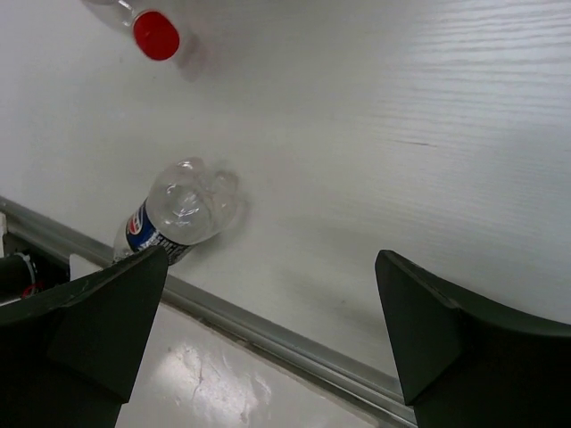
Would point [484, 25] be farther from the viewpoint than point [508, 405]?
A: Yes
B: No
A
Distance between point [289, 258] and point [214, 77] please
A: 5.2 cm
B: 7.6 cm
C: 16.0 cm
D: 11.0 cm
C
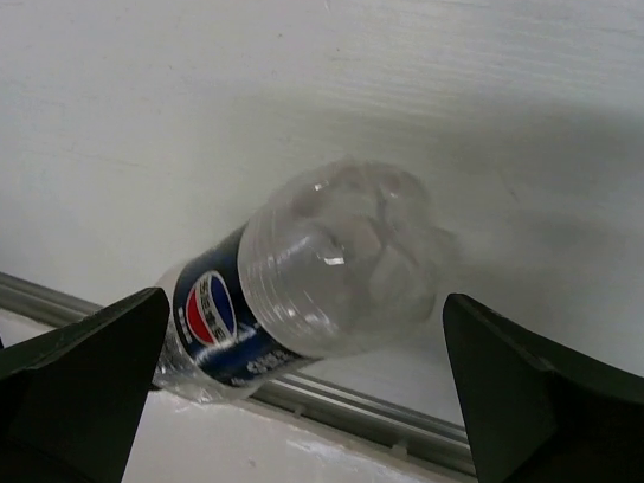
Would point [34, 52] be farther from the viewpoint than point [30, 302]?
A: No
B: Yes
A
Distance between point [289, 159] and point [34, 52] please
A: 3.0 cm
B: 1.4 cm
C: 13.2 cm
D: 6.3 cm
C
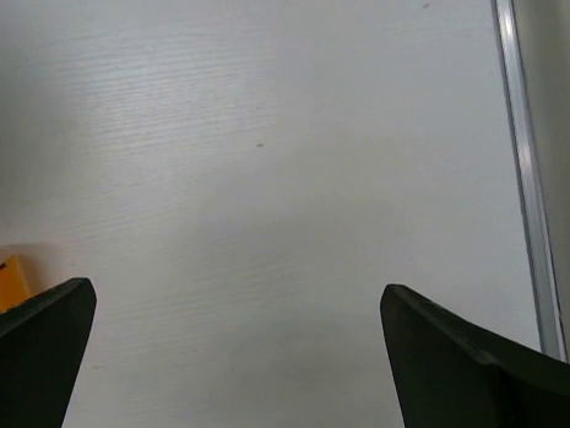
Would point [200, 70] be farther from the viewpoint than point [483, 361]?
A: Yes
B: No
A
Distance between point [205, 131] and point [53, 320] please
A: 25.7 cm
B: 40.4 cm
A
